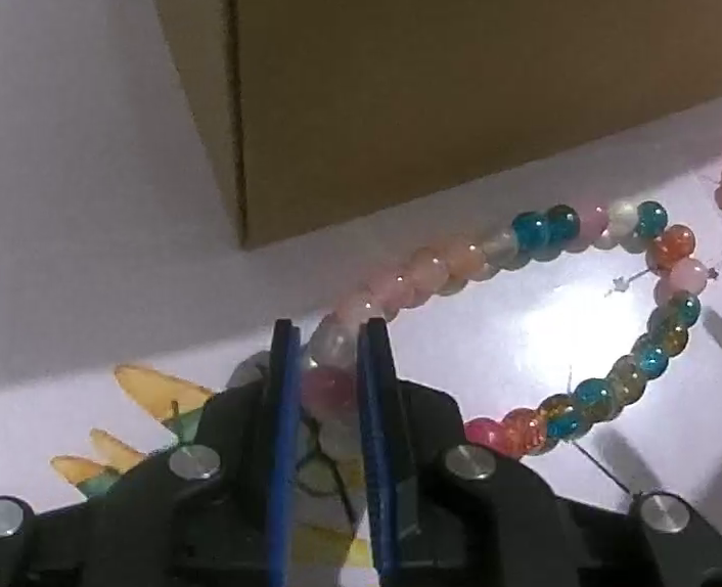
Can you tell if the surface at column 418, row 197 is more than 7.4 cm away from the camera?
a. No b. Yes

b

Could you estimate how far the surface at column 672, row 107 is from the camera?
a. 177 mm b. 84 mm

a

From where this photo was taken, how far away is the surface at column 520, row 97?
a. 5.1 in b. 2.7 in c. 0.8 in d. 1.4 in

a

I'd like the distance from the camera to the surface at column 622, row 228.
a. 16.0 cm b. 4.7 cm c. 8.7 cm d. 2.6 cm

a

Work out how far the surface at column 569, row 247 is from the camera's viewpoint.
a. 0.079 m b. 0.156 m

b

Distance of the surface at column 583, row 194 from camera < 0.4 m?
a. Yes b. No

a

